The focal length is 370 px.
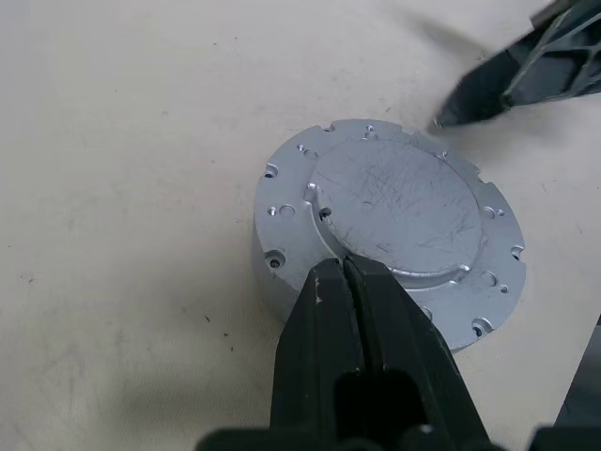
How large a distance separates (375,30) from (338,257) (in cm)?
21.3

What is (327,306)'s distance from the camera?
71 mm

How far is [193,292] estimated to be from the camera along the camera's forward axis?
0.444ft

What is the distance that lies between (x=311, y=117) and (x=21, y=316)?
15.0 centimetres

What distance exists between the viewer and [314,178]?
4.68 inches

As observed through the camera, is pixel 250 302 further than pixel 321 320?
Yes

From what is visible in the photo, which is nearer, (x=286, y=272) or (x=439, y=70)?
(x=286, y=272)

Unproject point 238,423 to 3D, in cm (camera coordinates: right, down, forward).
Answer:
(-2.0, 6.3, 11.8)

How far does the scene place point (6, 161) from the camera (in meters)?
0.15

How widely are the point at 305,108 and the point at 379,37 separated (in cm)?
10.2

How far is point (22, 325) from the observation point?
11.9cm

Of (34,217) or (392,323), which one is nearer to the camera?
(392,323)

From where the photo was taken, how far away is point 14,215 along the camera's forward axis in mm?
135

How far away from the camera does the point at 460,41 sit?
0.27 m

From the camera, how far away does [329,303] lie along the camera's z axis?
0.07 m

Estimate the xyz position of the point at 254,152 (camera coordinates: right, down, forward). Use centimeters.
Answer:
(-2.2, -3.5, 17.4)

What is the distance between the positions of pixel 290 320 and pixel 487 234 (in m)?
0.08

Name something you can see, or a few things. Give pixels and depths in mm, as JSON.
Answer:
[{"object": "lid", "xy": [395, 202], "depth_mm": 118}]
